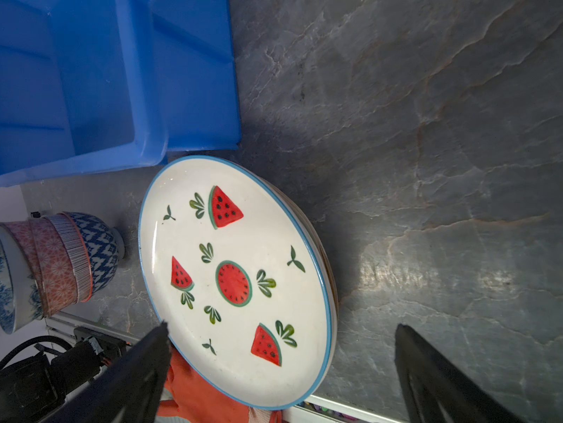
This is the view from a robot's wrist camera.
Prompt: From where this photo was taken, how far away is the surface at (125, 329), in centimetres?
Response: 40.3 cm

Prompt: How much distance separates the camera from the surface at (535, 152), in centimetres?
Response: 12.2 cm

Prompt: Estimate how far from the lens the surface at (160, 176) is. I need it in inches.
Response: 8.0 in

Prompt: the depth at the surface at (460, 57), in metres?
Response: 0.129 m

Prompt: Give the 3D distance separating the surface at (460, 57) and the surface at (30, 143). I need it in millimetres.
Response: 491 mm

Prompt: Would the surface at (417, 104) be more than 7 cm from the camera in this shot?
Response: yes

